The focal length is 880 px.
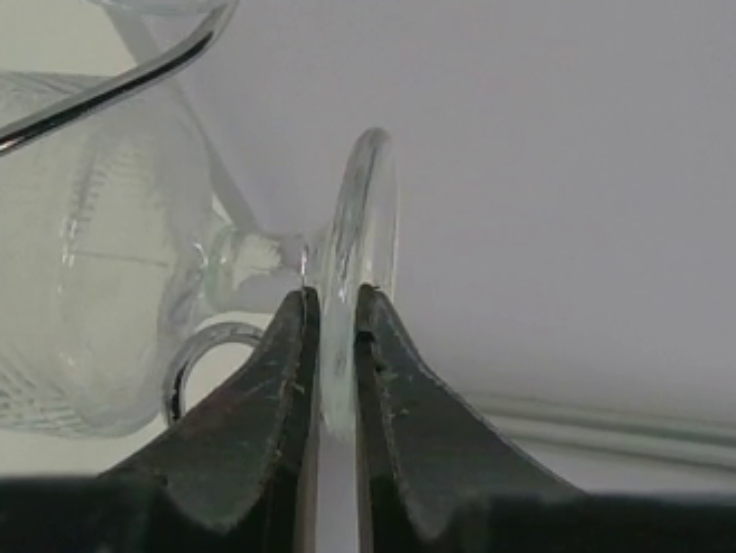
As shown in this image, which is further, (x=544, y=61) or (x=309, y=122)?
(x=309, y=122)

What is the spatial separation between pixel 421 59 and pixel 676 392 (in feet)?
1.092

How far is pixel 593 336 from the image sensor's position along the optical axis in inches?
26.08

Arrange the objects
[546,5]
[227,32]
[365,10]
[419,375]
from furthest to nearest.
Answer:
[227,32] → [365,10] → [546,5] → [419,375]

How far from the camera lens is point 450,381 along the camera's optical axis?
78.5cm

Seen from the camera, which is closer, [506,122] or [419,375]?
[419,375]

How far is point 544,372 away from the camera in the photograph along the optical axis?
72.2cm

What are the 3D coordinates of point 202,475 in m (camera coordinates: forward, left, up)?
(0.077, 0.014, -0.017)

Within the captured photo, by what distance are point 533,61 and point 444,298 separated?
0.816ft

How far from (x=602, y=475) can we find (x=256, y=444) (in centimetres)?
67.9

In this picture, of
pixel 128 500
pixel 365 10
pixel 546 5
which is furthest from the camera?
pixel 365 10

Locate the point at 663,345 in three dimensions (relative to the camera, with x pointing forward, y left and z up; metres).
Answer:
(0.638, -0.212, -0.049)

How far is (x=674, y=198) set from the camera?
20.90 inches

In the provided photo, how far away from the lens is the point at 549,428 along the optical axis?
74.7 centimetres

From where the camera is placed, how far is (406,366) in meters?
0.109

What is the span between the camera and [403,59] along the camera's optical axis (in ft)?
1.740

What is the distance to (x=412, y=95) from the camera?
0.550m

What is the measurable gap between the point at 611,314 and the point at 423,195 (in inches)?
6.31

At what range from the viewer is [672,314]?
0.610 meters

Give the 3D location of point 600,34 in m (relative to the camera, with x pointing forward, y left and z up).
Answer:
(0.465, -0.126, 0.131)

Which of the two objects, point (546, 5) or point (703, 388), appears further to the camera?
point (703, 388)

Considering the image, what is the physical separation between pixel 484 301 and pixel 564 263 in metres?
0.087
